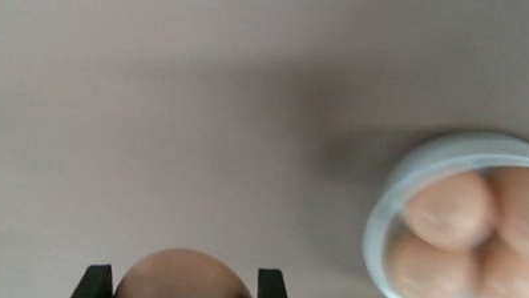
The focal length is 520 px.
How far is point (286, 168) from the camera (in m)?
0.321
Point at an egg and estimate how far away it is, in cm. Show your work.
Pixel: (449, 213)
Opposite edges: (415, 233), (492, 195)
Size in pixels = sqrt((492 - 415)^2 + (233 - 195)^2) = 86 px
True size: about 4.2 cm
Distance from the camera = focal length * true size / size in pixels = 520 * 4.2 / 86 = 25.4 cm
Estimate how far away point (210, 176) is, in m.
0.339
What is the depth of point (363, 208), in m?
0.320
